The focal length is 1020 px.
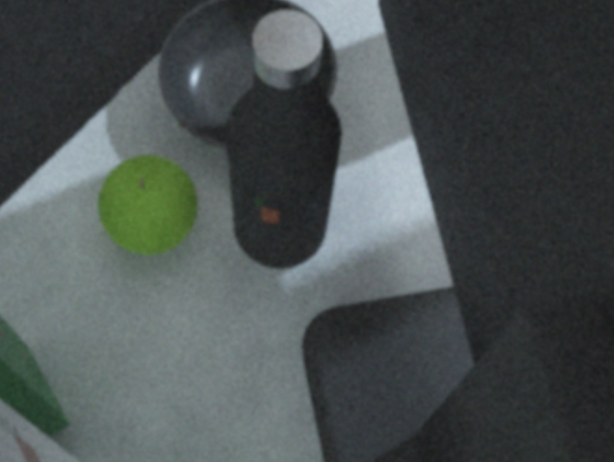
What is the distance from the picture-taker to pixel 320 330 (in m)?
0.623

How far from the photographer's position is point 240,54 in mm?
692

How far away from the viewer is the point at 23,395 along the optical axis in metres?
0.505

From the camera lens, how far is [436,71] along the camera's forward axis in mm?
513

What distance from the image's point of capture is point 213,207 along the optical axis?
658mm

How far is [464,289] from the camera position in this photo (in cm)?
53.9

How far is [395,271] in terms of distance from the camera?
2.127 ft
